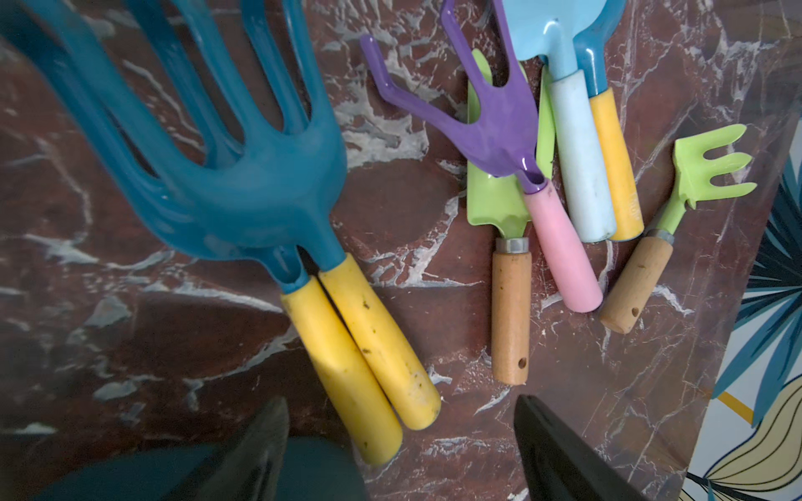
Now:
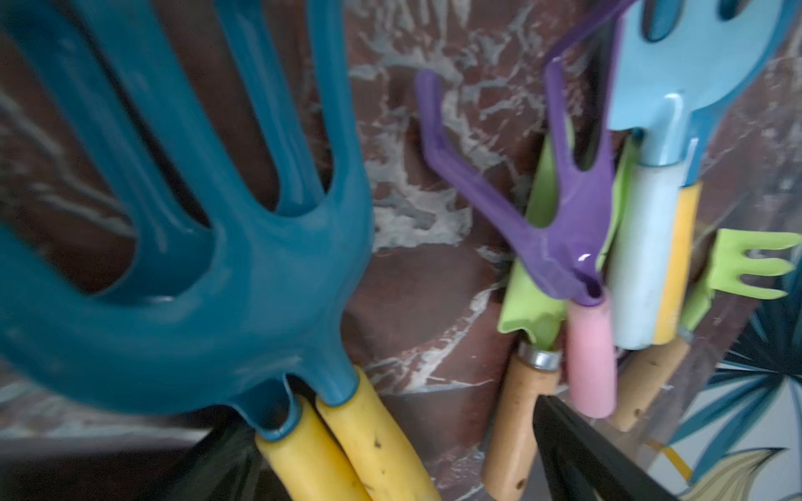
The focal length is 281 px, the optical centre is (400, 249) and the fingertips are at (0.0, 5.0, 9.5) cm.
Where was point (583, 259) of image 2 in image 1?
[524, 160]
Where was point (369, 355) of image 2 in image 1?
[372, 249]
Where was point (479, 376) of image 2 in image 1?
[469, 277]
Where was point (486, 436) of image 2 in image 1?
[491, 340]
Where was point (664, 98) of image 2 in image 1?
[547, 26]
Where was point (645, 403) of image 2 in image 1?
[642, 303]
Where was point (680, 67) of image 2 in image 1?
[548, 4]
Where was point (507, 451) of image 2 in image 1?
[503, 333]
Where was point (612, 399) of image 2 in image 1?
[594, 288]
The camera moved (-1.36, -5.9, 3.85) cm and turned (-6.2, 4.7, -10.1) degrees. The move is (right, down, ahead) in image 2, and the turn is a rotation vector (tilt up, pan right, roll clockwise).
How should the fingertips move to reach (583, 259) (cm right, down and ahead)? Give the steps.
Match in image 1: (524, 160)
Lens distortion: small
Without the rotation = (524, 160) rotated by (6.2, -4.7, 10.1) degrees = (518, 151)
Parallax in y = 151 − 259 = -108 px
Pixels from centre = 151 − 249 = -98 px
Depth = (focal length × move down − pixels from centre × move ahead) / parallax = (281 × (-5.9) − (-98) × 3.85) / (-108) = (-1657.9 − (-377.3)) / (-108) = -1280.6 / (-108) = 11.9 cm
Right of the camera = (x − centre x) × depth / focal length = (583 − 400) × 11.9 / 281 = 7.7 cm
Down from the camera = (y − centre y) × depth / focal length = (259 − 249) × 11.9 / 281 = 0.4 cm
Offset = (right, down, depth) − fingertips = (7.7, 0.4, 11.9) − (0.0, 5.0, 9.5) = (7.7, -4.6, 2.4) cm
Between the fingers? no
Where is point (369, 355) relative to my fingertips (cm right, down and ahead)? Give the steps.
Match in image 1: (372, 249)
Lens distortion: small
Without the rotation = (372, 249) rotated by (6.2, -4.7, 10.1) degrees = (351, 211)
Parallax in y = 211 − 355 = -144 px
Pixels from centre = 211 − 249 = -38 px
Depth = (focal length × move down − pixels from centre × move ahead) / parallax = (281 × (-5.9) − (-38) × 3.85) / (-144) = (-1657.9 − (-146.3)) / (-144) = -1511.6 / (-144) = 10.5 cm
Right of the camera ≈ -1.1 cm
Down from the camera ≈ 3.7 cm
Offset = (right, down, depth) − fingertips = (-1.1, 3.7, 10.5) − (0.0, 5.0, 9.5) = (-1.1, -1.3, 1.0) cm
Between the fingers? maybe
